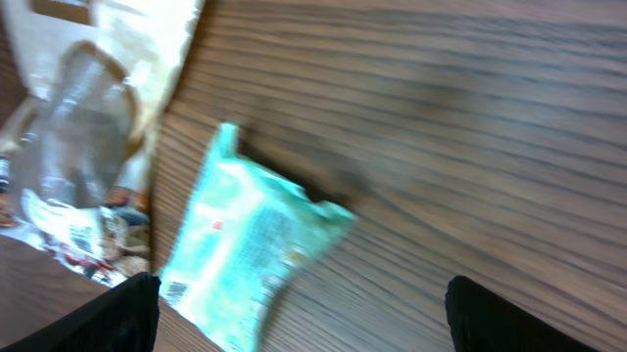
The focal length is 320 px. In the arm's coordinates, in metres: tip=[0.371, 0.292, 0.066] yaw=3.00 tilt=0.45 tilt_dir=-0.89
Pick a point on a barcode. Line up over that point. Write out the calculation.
Barcode: pixel (177, 288)
Where the gripper would land: (358, 226)
Error right in the picture ~ -0.099 m
Error up in the picture ~ -0.041 m
Picture right, in the arm's axes = (cos(yaw), sin(yaw)) = (cos(3.00), sin(3.00)) = (-0.990, 0.141)
Picture up, in the arm's axes = (-sin(yaw), cos(yaw)) = (-0.141, -0.990)
Move = error right * picture right + error up * picture up = -0.099 * (-0.990, 0.141) + (-0.041) * (-0.141, -0.990) = (0.104, 0.027) m
New position = tip + move = (0.371, 0.292) + (0.104, 0.027) = (0.475, 0.319) m
Distance to move = sqrt(0.104**2 + 0.027**2) = 0.107 m
Already lined up (within 0.02 m)? 0.107 >= 0.02, so no
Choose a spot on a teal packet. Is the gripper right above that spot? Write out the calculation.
Teal packet: pixel (258, 231)
Where the gripper would land: (358, 226)
Error right in the picture ~ -0.043 m
Error up in the picture ~ 0.000 m
Picture right, in the arm's axes = (cos(yaw), sin(yaw)) = (cos(3.00), sin(3.00)) = (-0.990, 0.141)
Picture up, in the arm's axes = (-sin(yaw), cos(yaw)) = (-0.141, -0.990)
Move = error right * picture right + error up * picture up = -0.043 * (-0.990, 0.141) + 0.000 * (-0.141, -0.990) = (0.043, -0.006) m
New position = tip + move = (0.371, 0.292) + (0.043, -0.006) = (0.414, 0.286) m
Distance to move = sqrt(0.043**2 + (-0.006)**2) = 0.043 m
Lined up (within 0.02 m)? 0.043 >= 0.02, so no
